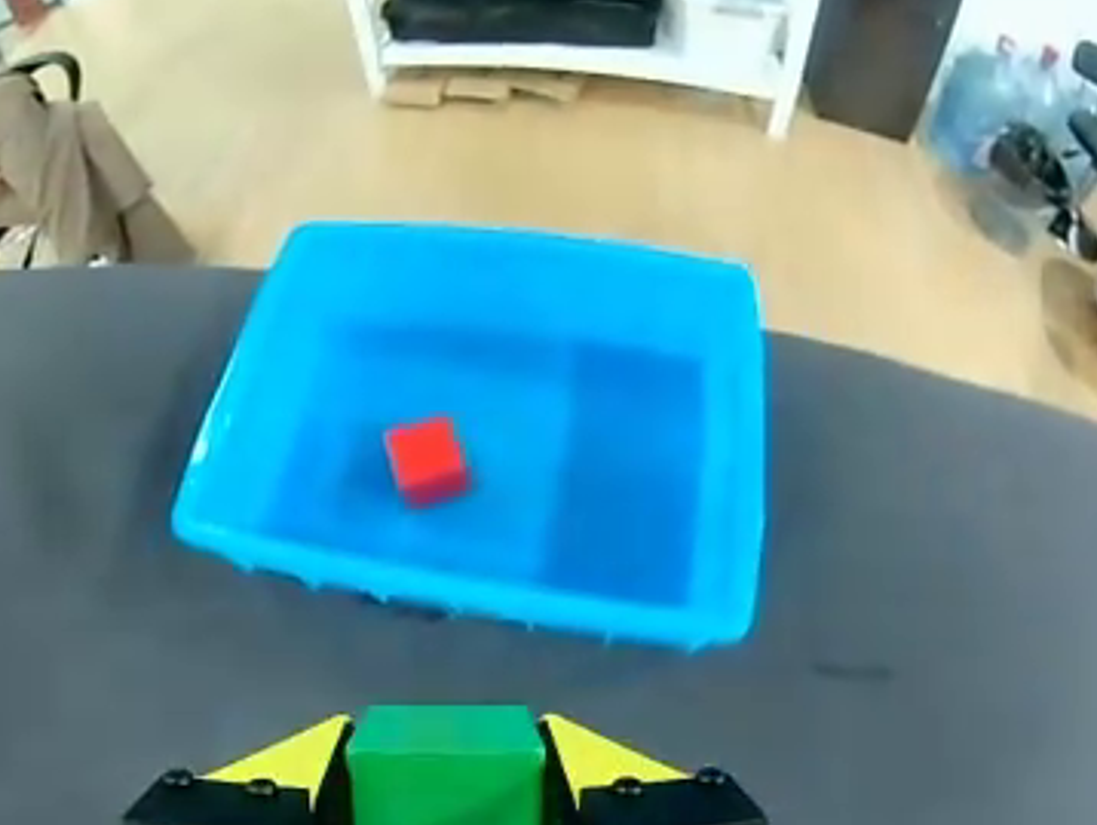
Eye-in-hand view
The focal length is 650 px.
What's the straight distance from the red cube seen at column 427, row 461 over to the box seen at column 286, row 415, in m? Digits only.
0.083
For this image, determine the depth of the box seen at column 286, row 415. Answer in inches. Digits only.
12.5
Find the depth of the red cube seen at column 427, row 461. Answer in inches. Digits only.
11.3
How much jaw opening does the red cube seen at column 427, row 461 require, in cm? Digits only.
3.3
